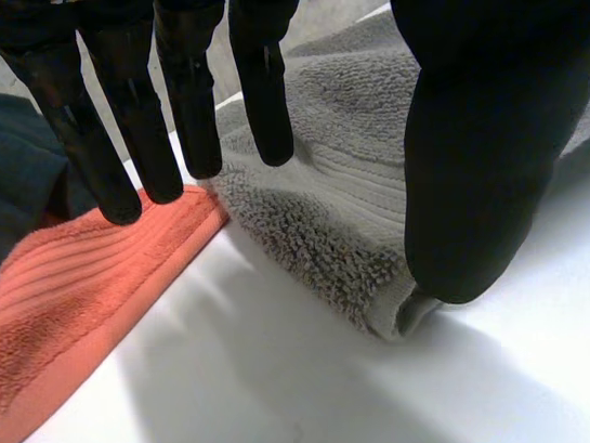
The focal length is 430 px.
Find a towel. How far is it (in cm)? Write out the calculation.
Pixel: (79, 281)
Opposite edges: (9, 253), (113, 347)
Size in pixels = √((113 − 9)² + (347 − 253)²) = 140 px
Physical size ≈ 6.9 cm
Distance from the camera = focal length × physical size / size in pixels = 430 × 6.9 / 140 = 21.2 cm
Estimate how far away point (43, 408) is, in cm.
17.4
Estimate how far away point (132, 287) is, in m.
0.212
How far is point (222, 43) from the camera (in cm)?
62.8
